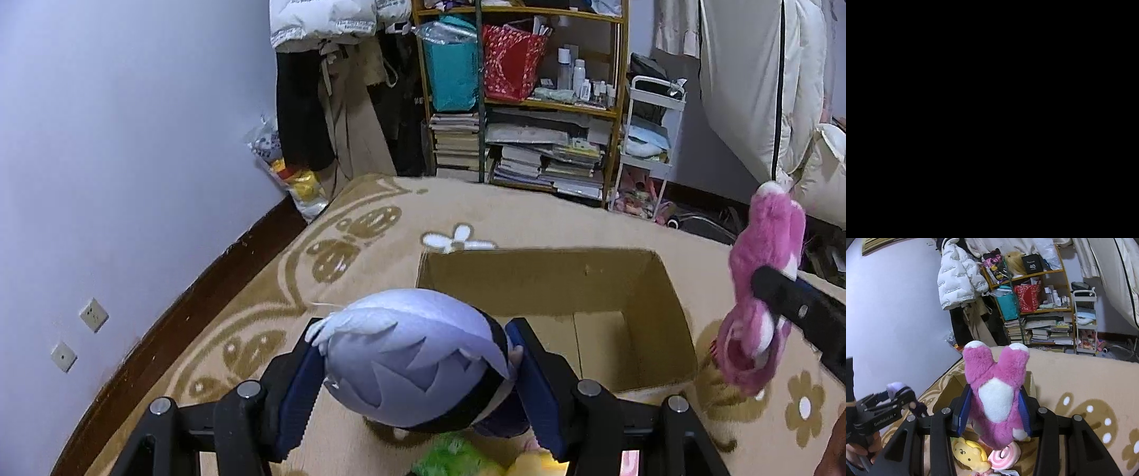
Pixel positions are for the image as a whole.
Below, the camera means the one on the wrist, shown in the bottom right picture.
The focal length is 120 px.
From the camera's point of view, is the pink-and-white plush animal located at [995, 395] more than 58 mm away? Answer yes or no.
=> Yes.
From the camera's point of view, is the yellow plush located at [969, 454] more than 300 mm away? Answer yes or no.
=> No.
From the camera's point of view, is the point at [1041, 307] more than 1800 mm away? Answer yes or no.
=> No.
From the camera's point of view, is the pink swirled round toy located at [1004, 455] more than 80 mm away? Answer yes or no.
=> Yes.
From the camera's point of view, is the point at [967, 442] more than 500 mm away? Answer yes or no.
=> No.
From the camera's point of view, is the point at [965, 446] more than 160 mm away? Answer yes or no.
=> Yes.
